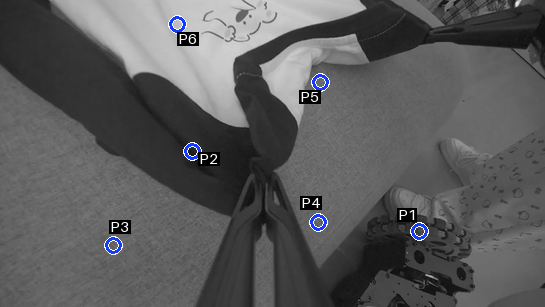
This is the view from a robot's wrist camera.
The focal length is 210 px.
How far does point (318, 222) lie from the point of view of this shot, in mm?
187 millimeters

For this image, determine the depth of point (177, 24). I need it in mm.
186 millimeters

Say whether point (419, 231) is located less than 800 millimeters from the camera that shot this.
Yes

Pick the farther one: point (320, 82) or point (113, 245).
Point (320, 82)

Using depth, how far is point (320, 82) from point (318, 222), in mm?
142 millimeters

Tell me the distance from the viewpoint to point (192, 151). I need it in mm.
138 millimeters

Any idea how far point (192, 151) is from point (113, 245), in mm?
74 millimeters

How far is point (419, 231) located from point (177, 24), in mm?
539 millimeters

